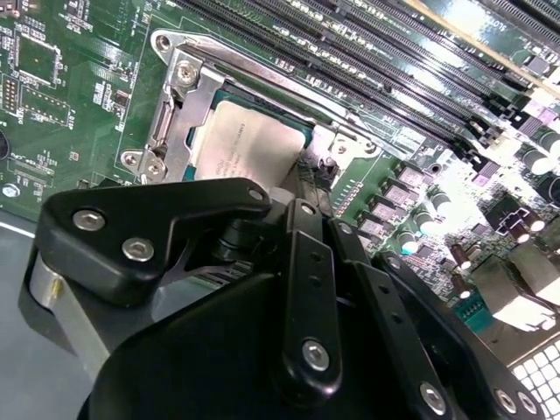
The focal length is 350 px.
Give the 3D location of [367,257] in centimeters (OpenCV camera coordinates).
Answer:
(2.8, 1.6, 11.0)

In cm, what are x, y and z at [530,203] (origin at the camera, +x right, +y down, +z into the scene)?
(11.9, -0.2, 16.2)

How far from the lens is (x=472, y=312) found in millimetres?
195

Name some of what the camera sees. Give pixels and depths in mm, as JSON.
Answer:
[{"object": "slim metal lever rod", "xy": [269, 94], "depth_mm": 139}]

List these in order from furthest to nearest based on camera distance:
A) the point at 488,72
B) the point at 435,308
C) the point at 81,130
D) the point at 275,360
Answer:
the point at 81,130 → the point at 488,72 → the point at 435,308 → the point at 275,360

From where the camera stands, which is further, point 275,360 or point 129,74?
point 129,74

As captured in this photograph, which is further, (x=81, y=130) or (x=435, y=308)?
(x=81, y=130)

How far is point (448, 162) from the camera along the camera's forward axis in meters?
0.15

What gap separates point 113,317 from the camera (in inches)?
2.67

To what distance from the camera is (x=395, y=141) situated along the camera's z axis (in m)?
0.15

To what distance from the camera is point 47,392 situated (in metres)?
0.27

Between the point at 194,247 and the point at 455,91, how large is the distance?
0.374 ft

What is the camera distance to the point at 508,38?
12.3 centimetres

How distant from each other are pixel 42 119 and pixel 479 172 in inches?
7.33

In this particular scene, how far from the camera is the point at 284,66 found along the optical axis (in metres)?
0.13

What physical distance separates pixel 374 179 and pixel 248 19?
0.09 metres

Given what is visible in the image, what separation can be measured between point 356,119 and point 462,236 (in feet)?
0.28

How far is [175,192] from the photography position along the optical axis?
93mm
